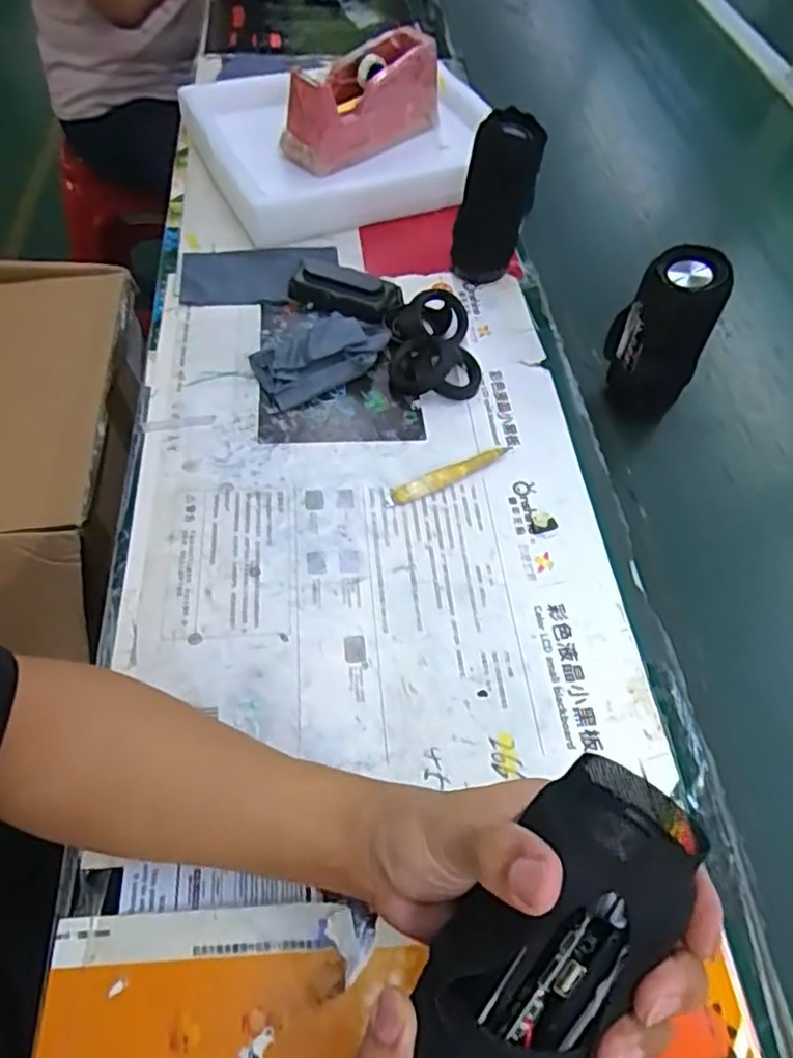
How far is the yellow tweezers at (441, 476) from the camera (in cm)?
55.8
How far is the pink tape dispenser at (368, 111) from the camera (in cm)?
79.0
